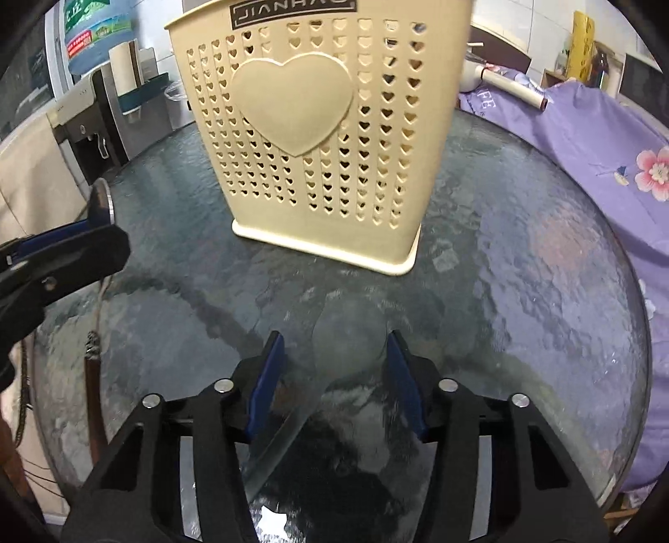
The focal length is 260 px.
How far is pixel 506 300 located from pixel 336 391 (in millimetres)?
123

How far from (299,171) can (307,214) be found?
3.0cm

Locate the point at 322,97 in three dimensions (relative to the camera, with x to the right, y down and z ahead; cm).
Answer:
(-0.5, -6.8, 8.6)

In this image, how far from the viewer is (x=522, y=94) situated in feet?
1.225

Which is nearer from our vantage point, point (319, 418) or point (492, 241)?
point (319, 418)

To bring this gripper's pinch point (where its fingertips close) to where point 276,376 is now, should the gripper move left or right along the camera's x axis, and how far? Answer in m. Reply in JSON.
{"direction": "left", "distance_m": 0.025}

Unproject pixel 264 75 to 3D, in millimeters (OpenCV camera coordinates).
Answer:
(-29, -81, 82)

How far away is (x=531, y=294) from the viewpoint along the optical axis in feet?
0.476

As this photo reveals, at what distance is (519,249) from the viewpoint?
0.171 metres

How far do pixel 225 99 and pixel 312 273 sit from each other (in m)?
0.113

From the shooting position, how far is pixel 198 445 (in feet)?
0.155

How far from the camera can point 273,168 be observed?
12.8 centimetres

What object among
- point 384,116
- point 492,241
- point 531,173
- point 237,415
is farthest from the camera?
point 531,173

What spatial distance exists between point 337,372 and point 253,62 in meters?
0.150

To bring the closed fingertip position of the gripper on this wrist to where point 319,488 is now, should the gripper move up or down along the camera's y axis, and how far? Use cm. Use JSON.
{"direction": "down", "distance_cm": 6.3}

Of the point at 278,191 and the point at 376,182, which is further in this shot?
the point at 278,191

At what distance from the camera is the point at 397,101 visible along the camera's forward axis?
7.8 cm

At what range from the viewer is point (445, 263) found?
16.3 cm

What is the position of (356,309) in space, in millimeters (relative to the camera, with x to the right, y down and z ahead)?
(12, 22, 144)

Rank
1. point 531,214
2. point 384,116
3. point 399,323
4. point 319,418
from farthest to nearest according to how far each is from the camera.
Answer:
point 531,214 → point 399,323 → point 319,418 → point 384,116

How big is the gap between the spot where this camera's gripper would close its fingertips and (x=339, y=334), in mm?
6

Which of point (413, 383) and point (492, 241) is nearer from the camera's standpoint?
point (413, 383)

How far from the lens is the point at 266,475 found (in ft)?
0.290

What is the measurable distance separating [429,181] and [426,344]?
0.275 feet

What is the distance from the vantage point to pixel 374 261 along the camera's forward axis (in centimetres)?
15.7

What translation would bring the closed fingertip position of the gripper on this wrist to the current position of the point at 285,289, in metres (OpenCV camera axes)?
(-0.031, -0.025, 0.025)
